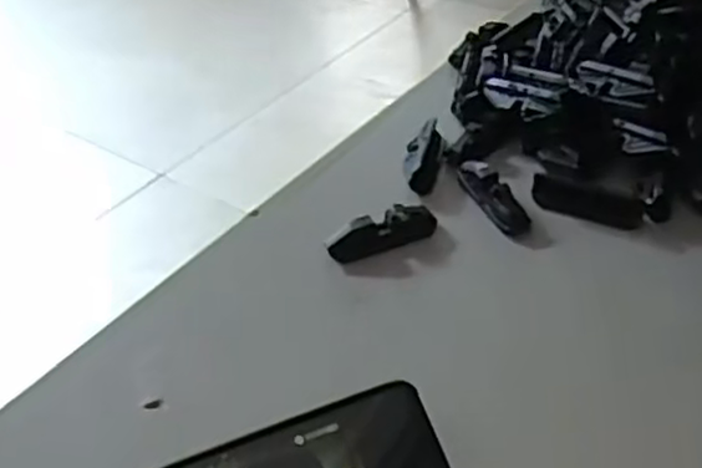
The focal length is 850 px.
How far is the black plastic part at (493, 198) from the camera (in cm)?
56.7
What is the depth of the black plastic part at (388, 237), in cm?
54.6
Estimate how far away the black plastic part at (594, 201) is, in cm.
55.3
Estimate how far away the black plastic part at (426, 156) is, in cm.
60.2
